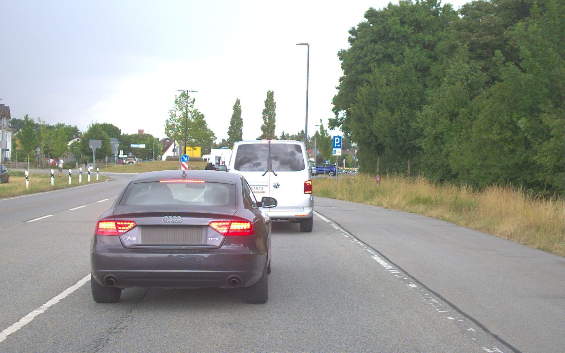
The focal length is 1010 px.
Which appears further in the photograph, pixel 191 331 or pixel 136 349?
pixel 191 331

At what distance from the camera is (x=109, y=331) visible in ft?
29.8

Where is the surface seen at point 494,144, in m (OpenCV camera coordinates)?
(8.23, -1.10, 38.76)

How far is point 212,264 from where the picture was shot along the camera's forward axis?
955 cm

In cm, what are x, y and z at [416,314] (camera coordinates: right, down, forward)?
(136, 142, 1013)

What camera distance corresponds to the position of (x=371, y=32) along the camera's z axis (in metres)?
78.4

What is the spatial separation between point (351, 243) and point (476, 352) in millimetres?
10691

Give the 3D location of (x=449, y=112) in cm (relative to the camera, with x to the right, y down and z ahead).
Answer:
(778, -276, 4641)

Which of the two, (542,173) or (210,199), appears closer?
(210,199)

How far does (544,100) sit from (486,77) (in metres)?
15.0

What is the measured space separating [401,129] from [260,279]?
45.6 meters

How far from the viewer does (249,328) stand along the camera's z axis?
30.3ft

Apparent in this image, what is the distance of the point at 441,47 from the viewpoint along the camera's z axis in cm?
7534

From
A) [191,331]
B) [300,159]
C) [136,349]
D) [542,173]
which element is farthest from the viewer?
[542,173]

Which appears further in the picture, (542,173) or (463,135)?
(463,135)

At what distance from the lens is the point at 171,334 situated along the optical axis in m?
8.79

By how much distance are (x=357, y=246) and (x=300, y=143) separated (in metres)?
3.52

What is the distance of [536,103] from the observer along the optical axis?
112 ft

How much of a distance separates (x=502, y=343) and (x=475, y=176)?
30.4m

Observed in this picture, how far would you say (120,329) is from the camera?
9105 mm

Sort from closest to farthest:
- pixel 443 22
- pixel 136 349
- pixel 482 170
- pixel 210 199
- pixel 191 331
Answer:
1. pixel 136 349
2. pixel 191 331
3. pixel 210 199
4. pixel 482 170
5. pixel 443 22

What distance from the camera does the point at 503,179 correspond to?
116 feet

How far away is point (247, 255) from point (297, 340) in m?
1.28
